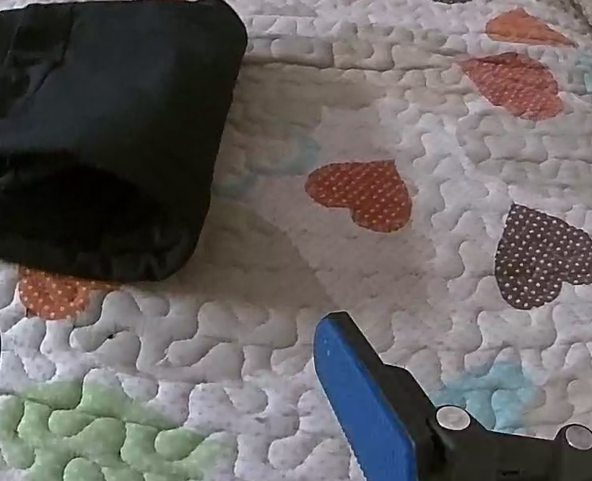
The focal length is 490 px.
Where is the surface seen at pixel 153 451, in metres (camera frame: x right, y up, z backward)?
(-0.054, -0.089, -0.184)

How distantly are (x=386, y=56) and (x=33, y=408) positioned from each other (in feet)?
1.086

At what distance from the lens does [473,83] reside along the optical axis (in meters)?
0.346

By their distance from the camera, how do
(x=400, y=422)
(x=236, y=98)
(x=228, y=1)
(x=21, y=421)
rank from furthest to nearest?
(x=228, y=1), (x=236, y=98), (x=21, y=421), (x=400, y=422)

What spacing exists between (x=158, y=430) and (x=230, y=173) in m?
0.157

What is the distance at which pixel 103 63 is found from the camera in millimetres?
242

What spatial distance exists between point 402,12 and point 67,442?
1.378ft

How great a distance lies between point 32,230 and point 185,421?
0.402 ft

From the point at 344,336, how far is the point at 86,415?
0.135m

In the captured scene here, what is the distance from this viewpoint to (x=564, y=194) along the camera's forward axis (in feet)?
0.965

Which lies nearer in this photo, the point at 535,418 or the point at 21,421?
the point at 21,421

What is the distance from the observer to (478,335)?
0.771 feet

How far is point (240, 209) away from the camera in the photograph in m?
0.273

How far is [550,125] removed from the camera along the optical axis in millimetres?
327

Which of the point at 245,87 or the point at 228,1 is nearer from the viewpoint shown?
the point at 245,87

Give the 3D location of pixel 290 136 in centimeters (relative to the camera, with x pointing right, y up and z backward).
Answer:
(-0.3, 6.6, -31.2)

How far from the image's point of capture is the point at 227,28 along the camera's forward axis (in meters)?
0.287

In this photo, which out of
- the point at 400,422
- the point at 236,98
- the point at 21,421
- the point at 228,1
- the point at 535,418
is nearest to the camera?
the point at 400,422

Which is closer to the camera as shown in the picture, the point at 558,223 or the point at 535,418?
the point at 535,418

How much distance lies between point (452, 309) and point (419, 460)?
17.8 cm

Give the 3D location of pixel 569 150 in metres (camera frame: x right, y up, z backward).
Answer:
(0.205, 0.056, -0.314)

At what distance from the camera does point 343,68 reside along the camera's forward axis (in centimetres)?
35.8

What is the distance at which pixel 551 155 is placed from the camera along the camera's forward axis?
311 millimetres
